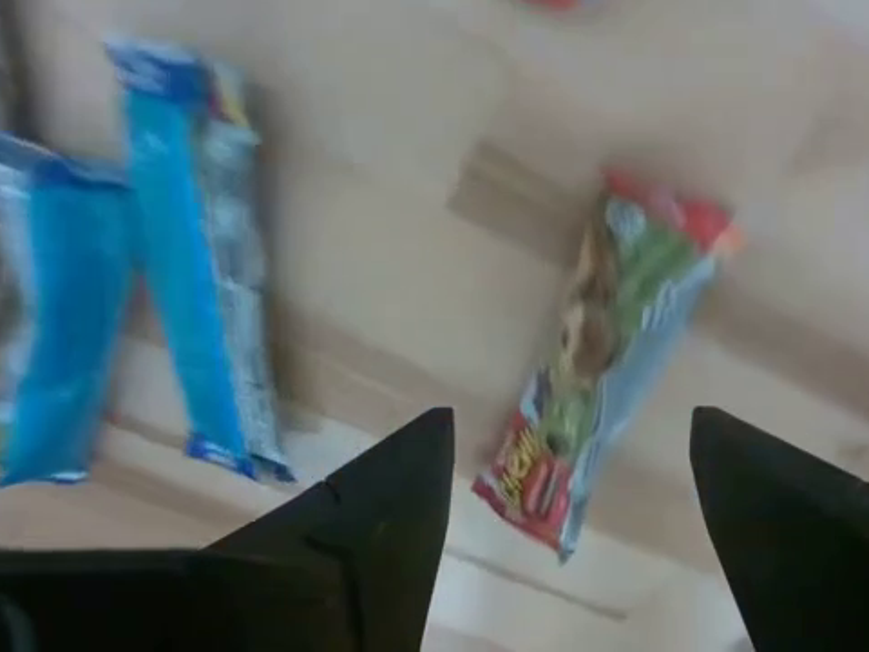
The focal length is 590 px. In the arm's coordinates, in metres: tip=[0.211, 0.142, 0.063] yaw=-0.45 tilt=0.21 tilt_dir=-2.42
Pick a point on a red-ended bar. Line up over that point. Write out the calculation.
Red-ended bar: pixel (605, 363)
Spot straight below the gripper: (574, 253)
Offset right in the image ≈ 0.012 m
Offset up in the image ≈ -0.033 m
Image right, in the arm's axes = (cos(yaw), sin(yaw)) = (cos(-0.45), sin(-0.45)) = (0.900, -0.435)
Image up, in the arm's axes = (-sin(yaw), cos(yaw)) = (0.435, 0.900)
Move = offset right × image right + offset up × image up = 0.012 × (0.900, -0.435) + (-0.033) × (0.435, 0.900) = (-0.004, -0.035) m
Target = tip + move = (0.211, 0.142) + (-0.004, -0.035) = (0.207, 0.107) m
Distance to move = √((-0.004)² + (-0.035)²) = 0.035 m
Lined up already (within 0.02 m)? 0.035 ≥ 0.02, so no
